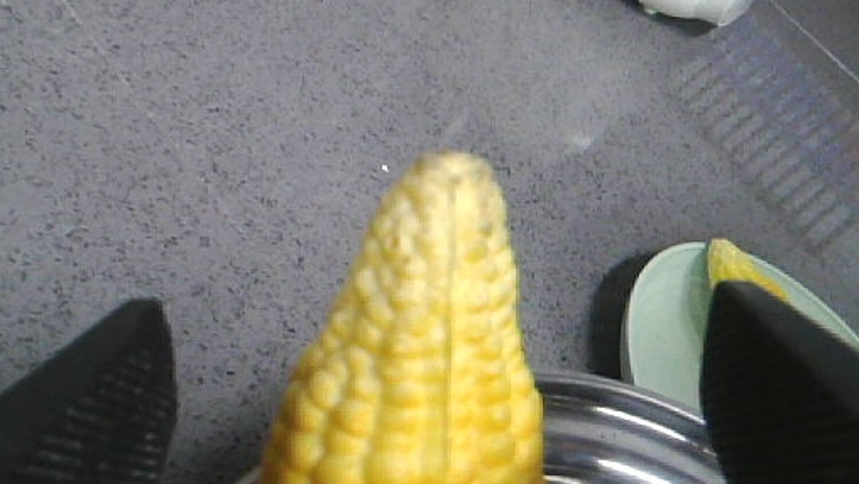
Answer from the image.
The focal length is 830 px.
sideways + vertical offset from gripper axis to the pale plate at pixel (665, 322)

11.7 centimeters right; 16.7 centimeters down

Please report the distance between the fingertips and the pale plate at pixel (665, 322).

32.2 centimeters

